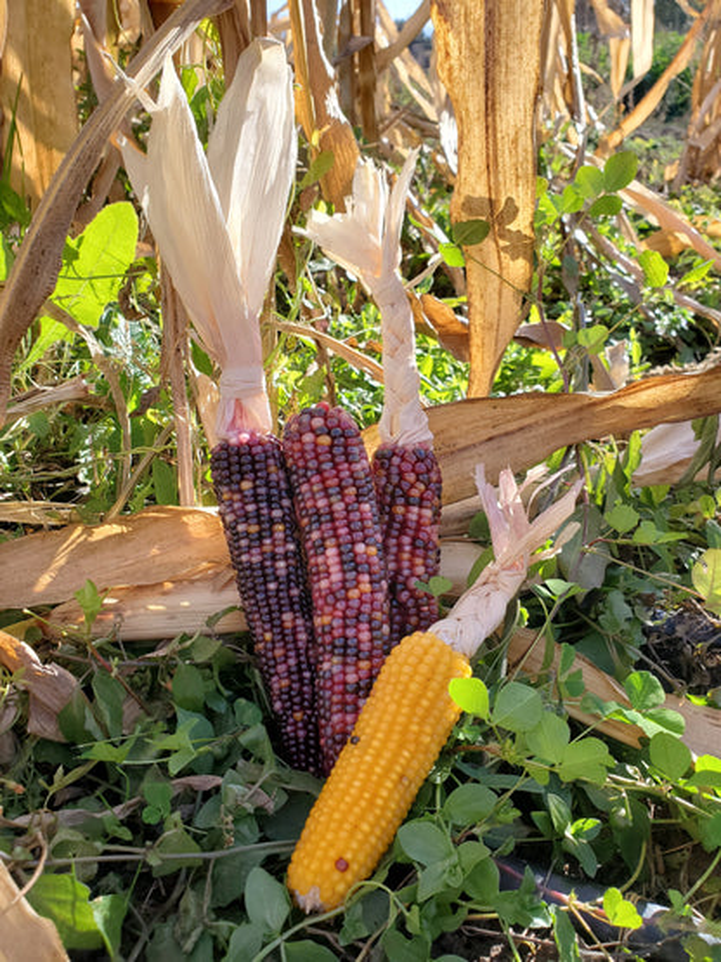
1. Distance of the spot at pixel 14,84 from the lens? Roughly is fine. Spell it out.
eighty-one centimetres
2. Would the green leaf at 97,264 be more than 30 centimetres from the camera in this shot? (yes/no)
yes
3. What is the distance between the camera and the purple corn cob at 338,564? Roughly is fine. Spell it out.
sixty-four centimetres
